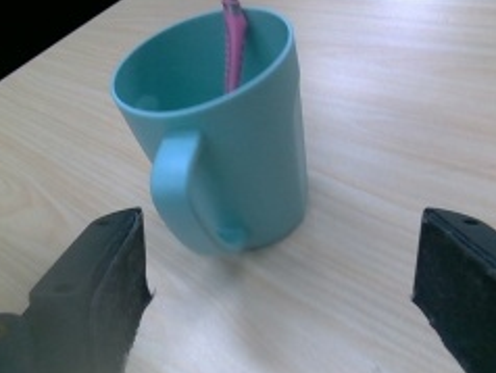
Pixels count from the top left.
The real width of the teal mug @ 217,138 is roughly 3.0 inches.
